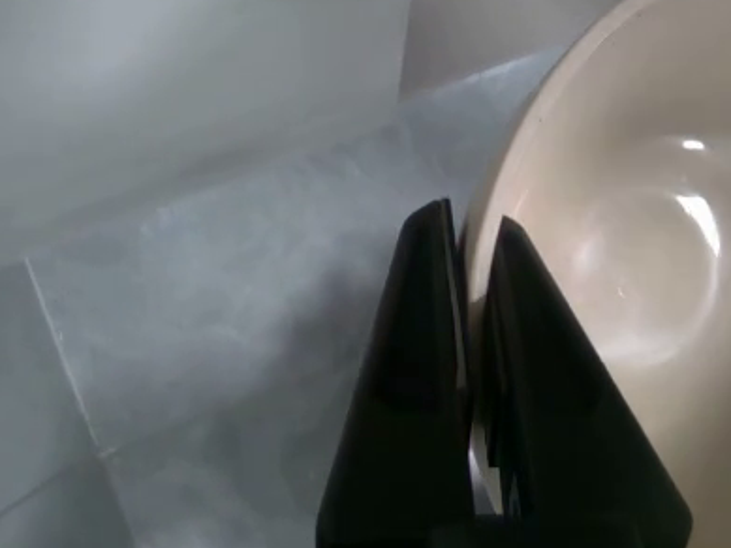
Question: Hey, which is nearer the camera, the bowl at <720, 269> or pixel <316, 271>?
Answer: bowl at <720, 269>

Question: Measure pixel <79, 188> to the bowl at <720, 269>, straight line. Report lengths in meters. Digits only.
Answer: 0.433

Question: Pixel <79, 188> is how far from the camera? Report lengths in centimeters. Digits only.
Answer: 46.4

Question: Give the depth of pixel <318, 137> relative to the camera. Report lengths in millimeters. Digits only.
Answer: 572

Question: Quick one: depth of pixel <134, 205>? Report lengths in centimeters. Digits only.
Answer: 59.4

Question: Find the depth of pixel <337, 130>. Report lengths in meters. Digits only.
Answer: 0.573

